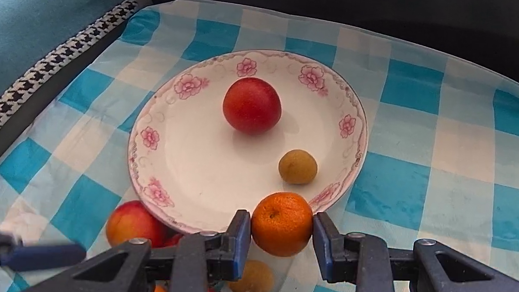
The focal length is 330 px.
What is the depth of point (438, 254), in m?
0.081
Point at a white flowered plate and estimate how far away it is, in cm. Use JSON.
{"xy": [190, 155], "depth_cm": 26.3}
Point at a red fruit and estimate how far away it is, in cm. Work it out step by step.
Position in the image: (252, 106)
Edges: (233, 82), (269, 130)
Size in pixels = sqrt((269 - 233)^2 + (130 - 82)^2) = 60 px
True size ≈ 4.7 cm
Depth = focal length * true size / size in pixels = 330 * 4.7 / 60 = 25.9 cm
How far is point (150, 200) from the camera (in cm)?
20.8
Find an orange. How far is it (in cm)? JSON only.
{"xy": [282, 225], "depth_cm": 13.9}
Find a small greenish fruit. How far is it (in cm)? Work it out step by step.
Position in the image: (298, 167)
Edges: (278, 167), (317, 167)
Size in pixels = 317 - 278 = 39 px
True size ≈ 2.8 cm
Depth = focal length * true size / size in pixels = 330 * 2.8 / 39 = 23.7 cm
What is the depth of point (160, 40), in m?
0.371
